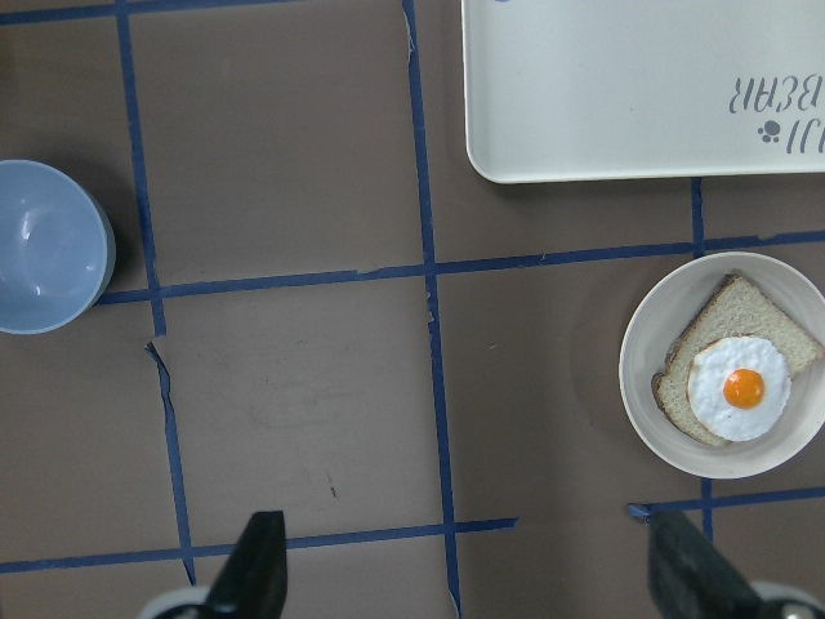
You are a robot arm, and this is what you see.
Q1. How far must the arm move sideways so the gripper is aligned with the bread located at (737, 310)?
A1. I'd say 26 centimeters right.

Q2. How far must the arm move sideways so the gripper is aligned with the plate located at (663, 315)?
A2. I'd say 20 centimeters right.

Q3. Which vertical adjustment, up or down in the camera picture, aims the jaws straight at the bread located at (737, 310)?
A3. Move up in the image.

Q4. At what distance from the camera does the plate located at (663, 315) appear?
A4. Roughly 53 centimeters from the viewpoint.

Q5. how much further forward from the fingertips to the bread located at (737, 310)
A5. 36 centimeters along the approach axis.

